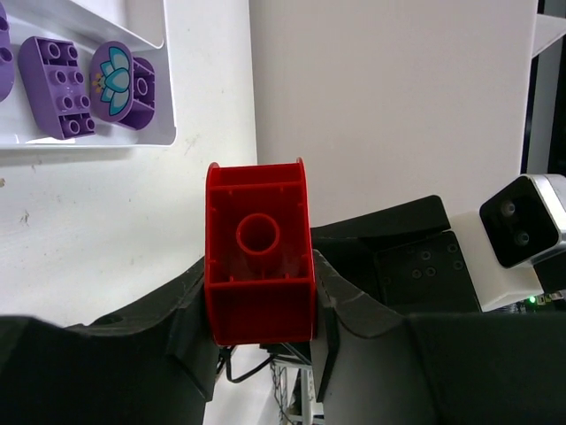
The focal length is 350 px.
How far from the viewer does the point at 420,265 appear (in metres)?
0.204

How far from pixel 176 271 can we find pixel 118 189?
0.140 meters

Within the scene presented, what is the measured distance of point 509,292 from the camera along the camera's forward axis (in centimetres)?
18.8

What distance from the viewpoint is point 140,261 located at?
1.148 ft

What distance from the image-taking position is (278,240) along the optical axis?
11.0 centimetres

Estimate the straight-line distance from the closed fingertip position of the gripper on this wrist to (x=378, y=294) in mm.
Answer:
89

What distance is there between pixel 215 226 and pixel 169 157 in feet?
1.029

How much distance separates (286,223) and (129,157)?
0.869 feet

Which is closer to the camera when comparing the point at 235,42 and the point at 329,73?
the point at 235,42

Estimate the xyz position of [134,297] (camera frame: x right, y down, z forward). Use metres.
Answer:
(-0.149, 0.080, 0.342)

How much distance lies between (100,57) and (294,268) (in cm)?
25.5

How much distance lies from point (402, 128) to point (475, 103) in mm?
145

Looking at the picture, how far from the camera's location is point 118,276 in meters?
0.319

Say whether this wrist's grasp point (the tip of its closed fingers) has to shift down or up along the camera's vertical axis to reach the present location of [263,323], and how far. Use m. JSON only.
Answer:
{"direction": "down", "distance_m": 0.019}

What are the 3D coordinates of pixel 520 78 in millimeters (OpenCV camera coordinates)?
(455, -269, 661)

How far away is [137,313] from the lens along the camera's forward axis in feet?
0.255

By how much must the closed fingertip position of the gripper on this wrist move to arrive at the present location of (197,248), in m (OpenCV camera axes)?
(-0.115, 0.026, 0.328)

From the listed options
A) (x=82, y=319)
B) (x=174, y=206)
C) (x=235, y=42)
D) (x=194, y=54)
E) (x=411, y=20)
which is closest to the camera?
(x=82, y=319)

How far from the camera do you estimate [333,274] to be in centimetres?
11.2

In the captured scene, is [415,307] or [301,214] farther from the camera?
[415,307]

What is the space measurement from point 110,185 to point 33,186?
77 millimetres

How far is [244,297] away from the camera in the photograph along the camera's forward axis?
11.2 centimetres

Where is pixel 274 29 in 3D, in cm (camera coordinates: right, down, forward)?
(-2.2, -39.8, 72.8)

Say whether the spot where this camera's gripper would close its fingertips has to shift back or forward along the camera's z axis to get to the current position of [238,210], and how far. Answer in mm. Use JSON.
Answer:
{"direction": "back", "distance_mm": 28}

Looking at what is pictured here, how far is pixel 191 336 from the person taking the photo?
3.72 inches

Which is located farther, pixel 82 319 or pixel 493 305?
pixel 82 319

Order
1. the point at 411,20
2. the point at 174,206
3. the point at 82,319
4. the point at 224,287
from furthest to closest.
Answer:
the point at 411,20 > the point at 174,206 > the point at 82,319 > the point at 224,287
